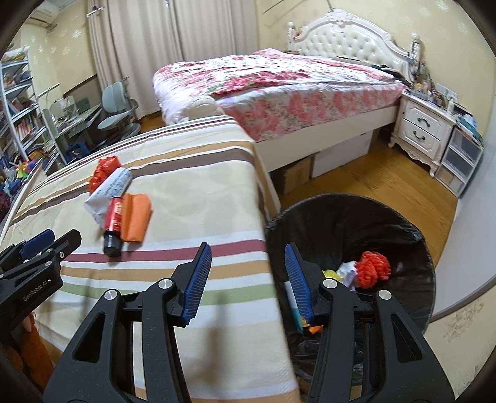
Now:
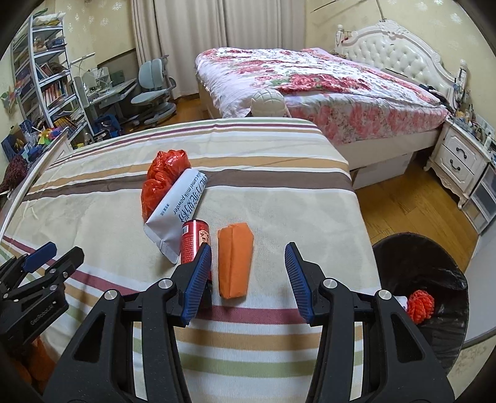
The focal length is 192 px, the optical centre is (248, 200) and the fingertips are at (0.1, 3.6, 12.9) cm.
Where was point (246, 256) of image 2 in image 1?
[142, 215]
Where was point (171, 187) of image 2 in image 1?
[105, 180]
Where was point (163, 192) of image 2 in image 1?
[99, 184]
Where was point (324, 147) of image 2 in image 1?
[229, 133]
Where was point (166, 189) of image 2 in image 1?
[101, 182]
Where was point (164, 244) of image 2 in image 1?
[98, 217]
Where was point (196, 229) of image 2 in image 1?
[115, 202]
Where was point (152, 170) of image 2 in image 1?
[95, 173]
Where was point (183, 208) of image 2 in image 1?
[111, 192]
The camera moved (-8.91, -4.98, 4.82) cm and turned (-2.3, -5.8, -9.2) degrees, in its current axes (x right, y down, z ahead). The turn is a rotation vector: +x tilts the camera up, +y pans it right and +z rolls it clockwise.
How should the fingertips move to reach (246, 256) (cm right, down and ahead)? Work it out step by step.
In image 1: (142, 215)
Lens distortion: too large to triangulate
Estimated depth ≈ 13.3 cm
Right of the camera = (x − centre x) × depth ÷ focal length = (246 − 248) × 13.3 ÷ 192 = -0.1 cm
Down from the camera = (y − centre y) × depth ÷ focal length = (256 − 200) × 13.3 ÷ 192 = 3.9 cm
From the fingertips = (right, down, depth) − fingertips = (-0.1, 3.9, 13.3) − (0.1, 3.6, 12.9) = (-0.2, 0.3, 0.4) cm
Between the fingers? yes
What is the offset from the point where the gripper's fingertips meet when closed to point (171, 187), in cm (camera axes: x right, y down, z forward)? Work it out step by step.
In image 1: (105, 180)
Lens distortion: too large to triangulate
Estimated depth ≈ 16.6 cm
Right of the camera ≈ -7.1 cm
Down from the camera ≈ -1.2 cm
From the fingertips = (right, down, depth) − fingertips = (-7.1, -1.2, 16.6) − (0.1, 3.6, 12.9) = (-7.2, -4.8, 3.7) cm
Between the fingers? no
